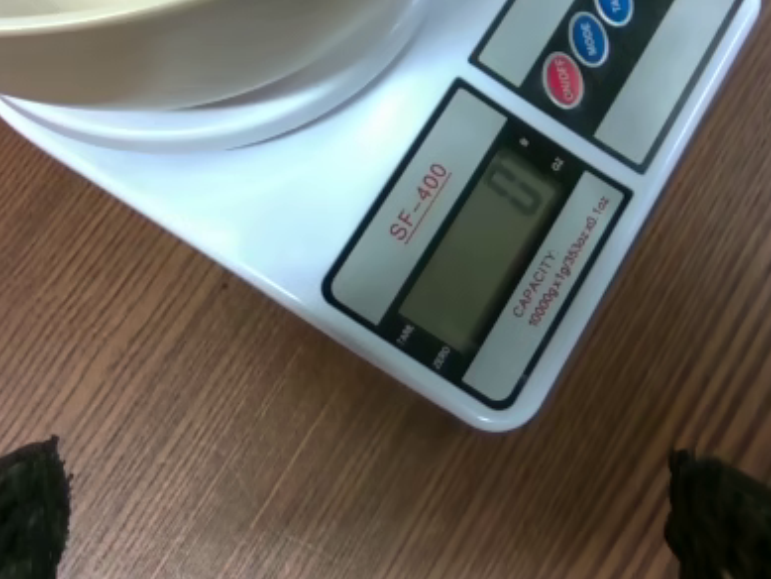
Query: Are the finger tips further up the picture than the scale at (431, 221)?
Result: no
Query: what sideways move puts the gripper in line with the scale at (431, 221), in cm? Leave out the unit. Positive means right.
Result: 1.3
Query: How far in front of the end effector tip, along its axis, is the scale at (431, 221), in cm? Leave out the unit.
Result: 8.0
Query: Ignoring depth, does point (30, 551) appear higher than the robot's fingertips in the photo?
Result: no
